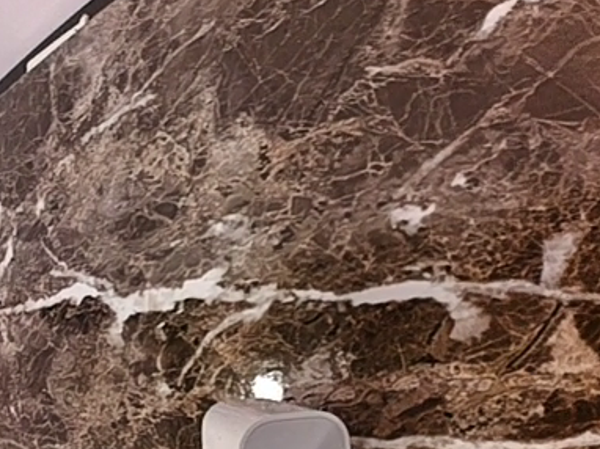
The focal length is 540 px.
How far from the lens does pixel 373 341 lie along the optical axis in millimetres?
148

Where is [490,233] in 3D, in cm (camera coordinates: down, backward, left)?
(0.2, -13.6, -5.0)

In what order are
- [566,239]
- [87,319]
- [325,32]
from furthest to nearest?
[87,319] > [325,32] > [566,239]

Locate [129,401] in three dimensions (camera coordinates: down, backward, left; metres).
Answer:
(0.068, -0.193, 0.065)

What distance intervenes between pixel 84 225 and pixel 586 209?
0.19m

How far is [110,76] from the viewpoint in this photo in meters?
0.22

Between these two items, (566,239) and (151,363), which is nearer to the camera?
(566,239)

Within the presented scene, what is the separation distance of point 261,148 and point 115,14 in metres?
0.12

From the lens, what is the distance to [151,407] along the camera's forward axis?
0.19 m

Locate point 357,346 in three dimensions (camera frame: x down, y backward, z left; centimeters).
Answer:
(3.4, -15.0, -1.7)

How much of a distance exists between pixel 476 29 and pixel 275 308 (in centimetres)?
10.4

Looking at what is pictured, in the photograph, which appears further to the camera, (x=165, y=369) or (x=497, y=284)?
(x=165, y=369)

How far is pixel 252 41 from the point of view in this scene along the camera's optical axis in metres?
0.18

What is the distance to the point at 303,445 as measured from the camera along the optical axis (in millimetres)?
117

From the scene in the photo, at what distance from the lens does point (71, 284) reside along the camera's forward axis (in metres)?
0.22

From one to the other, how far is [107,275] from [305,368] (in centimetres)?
9.6

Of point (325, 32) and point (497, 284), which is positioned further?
point (325, 32)

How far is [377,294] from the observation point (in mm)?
150

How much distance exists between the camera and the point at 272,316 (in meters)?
0.17

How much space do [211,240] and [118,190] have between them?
0.181 ft

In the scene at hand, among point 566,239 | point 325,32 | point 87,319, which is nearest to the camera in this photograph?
point 566,239

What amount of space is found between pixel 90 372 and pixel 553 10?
0.701 ft

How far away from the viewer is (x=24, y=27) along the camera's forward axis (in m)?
0.27
